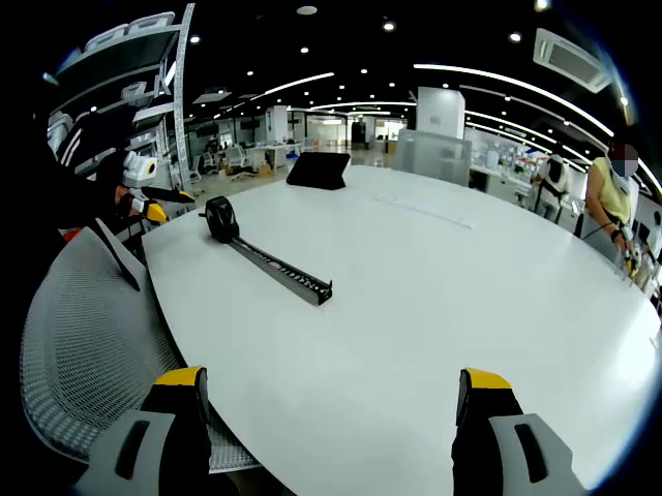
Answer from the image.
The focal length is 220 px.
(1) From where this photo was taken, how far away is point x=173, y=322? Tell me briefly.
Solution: Depth: 23.0 centimeters.
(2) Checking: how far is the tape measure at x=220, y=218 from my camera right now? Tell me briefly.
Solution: 38.7 centimeters from the camera.
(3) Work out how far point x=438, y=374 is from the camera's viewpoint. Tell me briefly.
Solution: Looks like 18.0 centimeters.
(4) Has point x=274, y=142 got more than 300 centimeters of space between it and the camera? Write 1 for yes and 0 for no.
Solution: 1
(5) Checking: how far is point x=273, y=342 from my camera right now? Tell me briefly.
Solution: 21.8 centimeters.
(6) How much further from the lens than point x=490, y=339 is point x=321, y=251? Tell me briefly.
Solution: Point x=321, y=251 is farther by 16.2 centimeters.
